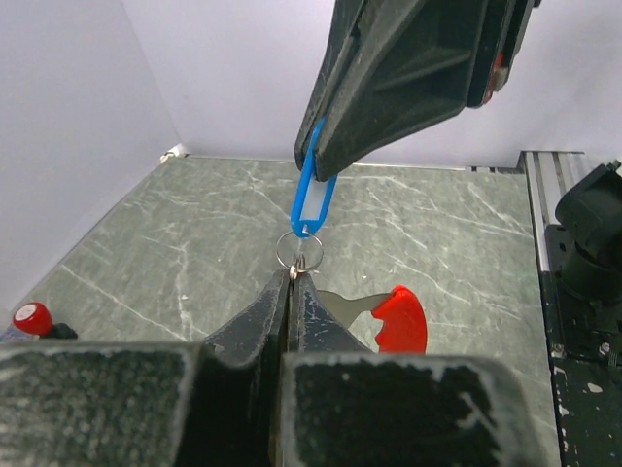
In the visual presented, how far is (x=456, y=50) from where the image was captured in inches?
5.92

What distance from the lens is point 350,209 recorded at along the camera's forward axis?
24.22 inches

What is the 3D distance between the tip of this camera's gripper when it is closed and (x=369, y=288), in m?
0.357

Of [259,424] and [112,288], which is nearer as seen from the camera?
[259,424]

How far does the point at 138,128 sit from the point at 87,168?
5.58 inches

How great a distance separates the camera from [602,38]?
51.4cm

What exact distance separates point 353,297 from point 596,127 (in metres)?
0.480

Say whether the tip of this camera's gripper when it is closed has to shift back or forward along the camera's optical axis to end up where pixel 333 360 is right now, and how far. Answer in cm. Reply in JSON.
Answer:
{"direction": "back", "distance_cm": 11.5}

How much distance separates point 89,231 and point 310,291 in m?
0.701

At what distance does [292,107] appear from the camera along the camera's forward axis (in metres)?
0.728

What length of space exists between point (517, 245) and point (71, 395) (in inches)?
22.18

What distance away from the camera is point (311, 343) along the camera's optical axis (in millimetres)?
81

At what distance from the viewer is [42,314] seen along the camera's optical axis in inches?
17.99

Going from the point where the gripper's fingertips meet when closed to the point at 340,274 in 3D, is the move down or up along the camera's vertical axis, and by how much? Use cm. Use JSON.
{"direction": "down", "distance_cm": 3.4}

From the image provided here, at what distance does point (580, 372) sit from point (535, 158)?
0.388m

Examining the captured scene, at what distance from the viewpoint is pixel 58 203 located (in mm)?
639

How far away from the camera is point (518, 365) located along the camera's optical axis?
39.3 cm

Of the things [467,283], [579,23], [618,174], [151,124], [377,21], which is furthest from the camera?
[151,124]

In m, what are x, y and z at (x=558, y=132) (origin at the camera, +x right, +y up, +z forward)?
(0.406, 0.169, 0.616)

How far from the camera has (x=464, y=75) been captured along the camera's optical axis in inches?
6.15

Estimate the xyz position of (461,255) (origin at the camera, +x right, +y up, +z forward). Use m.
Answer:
(0.204, -0.026, 0.511)

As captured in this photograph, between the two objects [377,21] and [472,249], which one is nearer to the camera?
[377,21]

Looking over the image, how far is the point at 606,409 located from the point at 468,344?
12.8 cm

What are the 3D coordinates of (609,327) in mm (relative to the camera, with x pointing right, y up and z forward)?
(317, -96, 398)

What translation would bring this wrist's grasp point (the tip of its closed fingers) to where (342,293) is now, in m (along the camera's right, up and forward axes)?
(0.041, -0.056, 0.347)

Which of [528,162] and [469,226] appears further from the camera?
[528,162]

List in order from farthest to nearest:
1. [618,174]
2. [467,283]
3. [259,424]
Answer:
1. [467,283]
2. [618,174]
3. [259,424]
